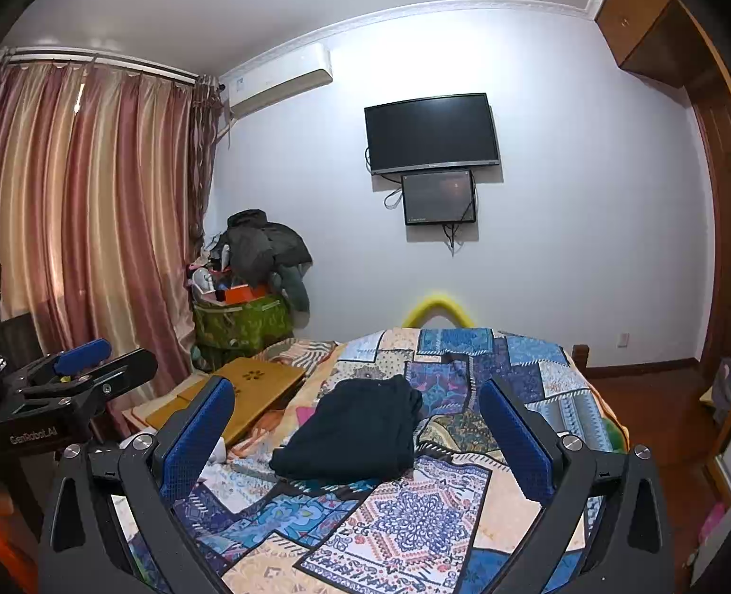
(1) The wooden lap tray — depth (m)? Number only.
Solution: 0.88
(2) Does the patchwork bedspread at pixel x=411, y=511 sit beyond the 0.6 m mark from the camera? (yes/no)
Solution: no
